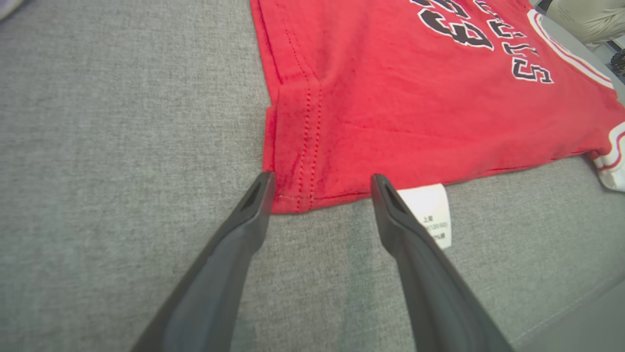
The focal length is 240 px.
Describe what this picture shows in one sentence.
Two dark gripper fingers reach toward the edge of a red garment with white, dark-outlined lettering that lies on a grey fabric surface, with a white tag sticking out from its hem.
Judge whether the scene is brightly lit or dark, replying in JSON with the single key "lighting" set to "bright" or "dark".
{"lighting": "bright"}
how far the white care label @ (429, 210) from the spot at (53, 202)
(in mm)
143
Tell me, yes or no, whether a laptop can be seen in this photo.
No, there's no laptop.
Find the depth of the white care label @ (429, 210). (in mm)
108
